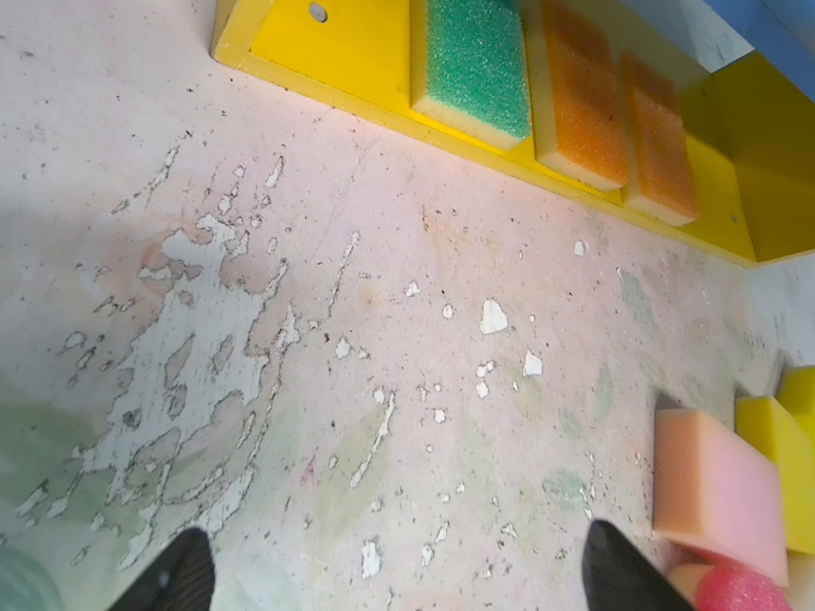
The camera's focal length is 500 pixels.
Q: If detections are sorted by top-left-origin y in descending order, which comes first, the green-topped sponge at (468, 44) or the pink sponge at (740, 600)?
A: the pink sponge
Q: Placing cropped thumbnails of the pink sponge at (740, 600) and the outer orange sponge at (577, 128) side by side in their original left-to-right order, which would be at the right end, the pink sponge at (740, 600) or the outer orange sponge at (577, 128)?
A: the pink sponge
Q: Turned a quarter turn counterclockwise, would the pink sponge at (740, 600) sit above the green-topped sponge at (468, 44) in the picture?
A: yes
